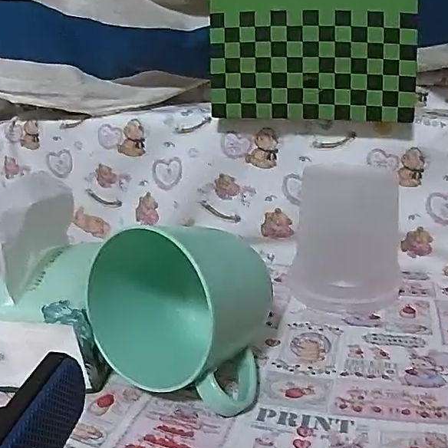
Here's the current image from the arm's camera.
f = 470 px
Input: If the frosted white cup is nudged a bit to the left in the camera view, does the horizontal gap between it and the green mug shrink?
Output: yes
Input: If the photo were cut vertically halfway between the green mug and the frosted white cup, would the green mug be on the right or left piece?
Output: left
Input: To tow the green checkered board at pixel 312,53 toward the nearer side edge of the picture, do you pull it left?
Output: no
